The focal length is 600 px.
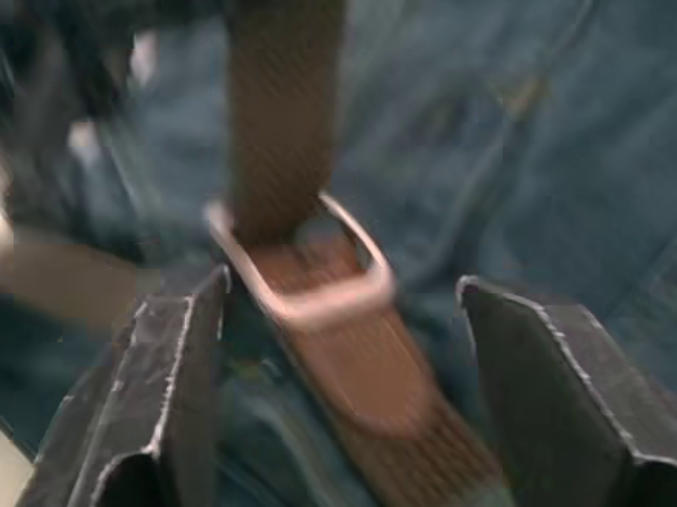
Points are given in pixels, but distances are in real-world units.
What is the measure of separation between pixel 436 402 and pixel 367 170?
10.5 centimetres

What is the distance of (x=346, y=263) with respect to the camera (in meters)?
0.194

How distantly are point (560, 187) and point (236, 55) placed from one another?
4.74 inches

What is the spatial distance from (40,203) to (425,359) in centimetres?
18.2

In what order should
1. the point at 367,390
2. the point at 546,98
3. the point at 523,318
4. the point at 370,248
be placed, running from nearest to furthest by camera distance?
the point at 523,318 < the point at 367,390 < the point at 370,248 < the point at 546,98

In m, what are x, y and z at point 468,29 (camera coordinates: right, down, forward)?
(0.058, -0.100, 0.267)

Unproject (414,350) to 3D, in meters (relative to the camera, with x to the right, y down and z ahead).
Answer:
(0.023, 0.029, 0.182)

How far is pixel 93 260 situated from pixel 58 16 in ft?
0.437

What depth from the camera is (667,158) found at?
0.200 m

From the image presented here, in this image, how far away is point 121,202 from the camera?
0.905 feet

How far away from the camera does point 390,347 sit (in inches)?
7.08

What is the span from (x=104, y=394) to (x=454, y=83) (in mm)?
219

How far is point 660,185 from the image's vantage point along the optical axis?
196 mm

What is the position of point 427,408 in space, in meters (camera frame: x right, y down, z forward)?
(0.025, 0.043, 0.172)

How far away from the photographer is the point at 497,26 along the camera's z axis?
0.260 metres

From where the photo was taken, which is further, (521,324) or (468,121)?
(468,121)

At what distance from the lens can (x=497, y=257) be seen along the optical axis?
202mm

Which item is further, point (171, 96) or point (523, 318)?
point (171, 96)

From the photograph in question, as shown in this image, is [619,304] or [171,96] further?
[171,96]

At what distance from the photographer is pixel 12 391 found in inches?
7.96

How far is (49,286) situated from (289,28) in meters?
0.153

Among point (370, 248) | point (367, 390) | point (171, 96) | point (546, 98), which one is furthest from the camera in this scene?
point (171, 96)

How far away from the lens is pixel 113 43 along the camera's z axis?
0.478 ft
